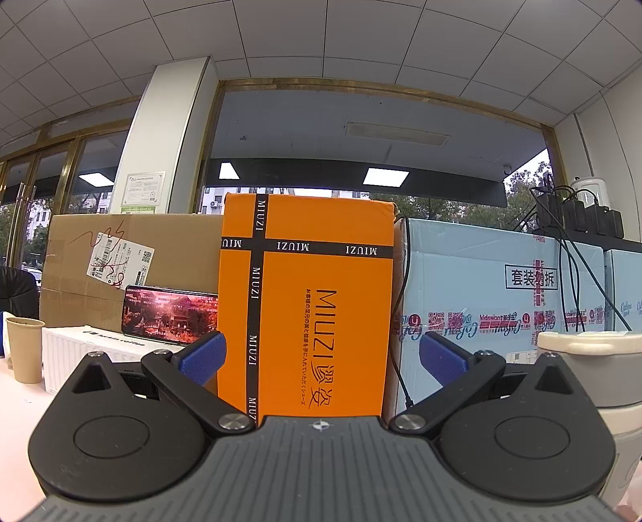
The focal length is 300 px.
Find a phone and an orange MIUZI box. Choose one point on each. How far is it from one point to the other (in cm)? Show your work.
Phone: at (171, 315), depth ≈ 38.5 cm
Orange MIUZI box: at (313, 305), depth ≈ 34.6 cm
Difference in the image plane ≈ 20.6 cm
Depth difference = 38.5 - 34.6 = 3.9 cm
Total distance = sqrt(difference in the image plane^2 + depth difference^2) = sqrt(20.6^2 + 3.9^2) = 21.0 cm
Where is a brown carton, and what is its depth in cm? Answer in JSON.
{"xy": [133, 257], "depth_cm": 41.2}
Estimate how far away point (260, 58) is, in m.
1.974
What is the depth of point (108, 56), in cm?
156.5
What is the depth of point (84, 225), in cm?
41.6
